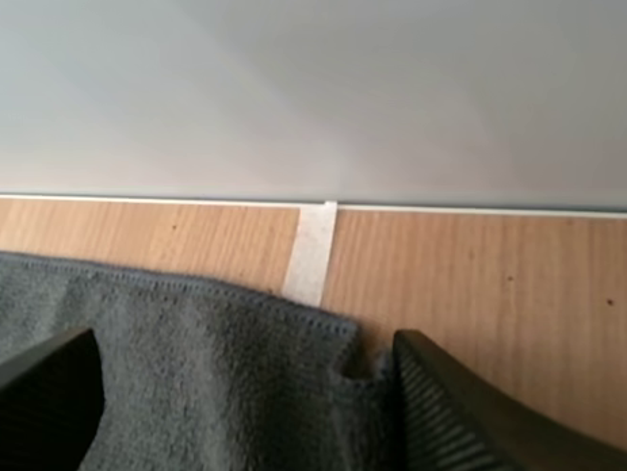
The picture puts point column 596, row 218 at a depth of 11.6cm.
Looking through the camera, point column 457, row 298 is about 12.4cm away.
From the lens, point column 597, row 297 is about 11.2cm away.
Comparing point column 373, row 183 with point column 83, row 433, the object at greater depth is point column 373, row 183.
